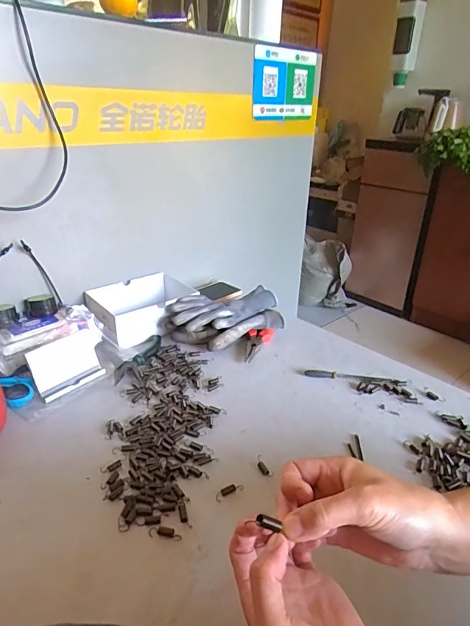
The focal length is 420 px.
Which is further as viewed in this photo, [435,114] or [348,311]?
[348,311]

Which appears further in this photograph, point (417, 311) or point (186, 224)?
point (417, 311)

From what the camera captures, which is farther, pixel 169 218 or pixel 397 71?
pixel 397 71

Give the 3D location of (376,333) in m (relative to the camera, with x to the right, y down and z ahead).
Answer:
(0.591, 0.084, 1.758)

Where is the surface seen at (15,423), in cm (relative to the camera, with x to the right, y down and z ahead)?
(-30.3, 15.3, 58.3)

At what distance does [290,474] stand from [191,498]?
21.2 centimetres

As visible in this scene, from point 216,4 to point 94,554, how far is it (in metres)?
1.64

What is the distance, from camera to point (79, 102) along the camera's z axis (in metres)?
0.65

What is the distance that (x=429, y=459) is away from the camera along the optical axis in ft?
1.76

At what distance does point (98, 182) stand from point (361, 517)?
72.8 cm

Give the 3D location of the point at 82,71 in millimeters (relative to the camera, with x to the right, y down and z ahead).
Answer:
(-254, -402, 701)

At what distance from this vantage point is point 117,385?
0.67 meters

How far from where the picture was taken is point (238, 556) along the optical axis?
311mm

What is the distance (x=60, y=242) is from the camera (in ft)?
2.50

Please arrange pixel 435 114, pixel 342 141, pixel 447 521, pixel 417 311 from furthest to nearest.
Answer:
pixel 342 141
pixel 417 311
pixel 435 114
pixel 447 521

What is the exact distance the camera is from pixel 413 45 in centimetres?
145.8

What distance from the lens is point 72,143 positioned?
2.233 ft

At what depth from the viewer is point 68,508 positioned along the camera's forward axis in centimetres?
46.7

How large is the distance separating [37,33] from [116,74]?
0.16 meters

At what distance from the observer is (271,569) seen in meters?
0.26

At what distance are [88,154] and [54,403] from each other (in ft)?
1.37

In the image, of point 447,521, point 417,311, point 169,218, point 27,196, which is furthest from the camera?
point 417,311

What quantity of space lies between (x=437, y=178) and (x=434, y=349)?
0.63 meters
